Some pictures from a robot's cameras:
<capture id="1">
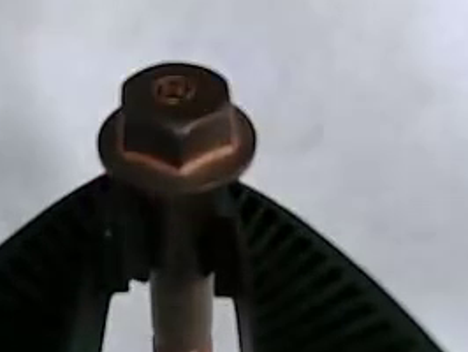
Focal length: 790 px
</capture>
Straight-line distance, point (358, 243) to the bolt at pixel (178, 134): 10 cm.
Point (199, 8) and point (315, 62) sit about 3 cm from each other.
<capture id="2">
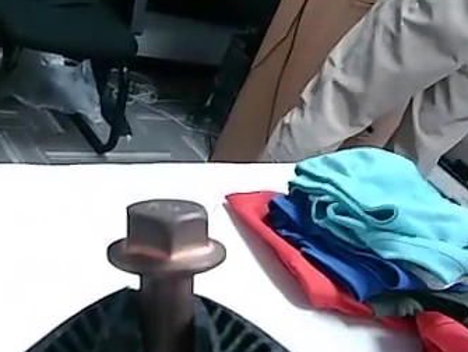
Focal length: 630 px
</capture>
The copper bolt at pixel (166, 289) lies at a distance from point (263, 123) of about 201 cm.
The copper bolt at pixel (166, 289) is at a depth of 12 cm.
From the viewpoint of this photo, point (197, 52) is 276 cm away.
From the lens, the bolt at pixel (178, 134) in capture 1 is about 11 cm away.
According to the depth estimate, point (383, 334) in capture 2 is 49 cm from the camera.
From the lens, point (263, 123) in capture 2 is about 212 cm away.
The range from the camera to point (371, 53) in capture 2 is 149 cm.
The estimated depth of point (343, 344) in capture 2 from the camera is 46 cm.
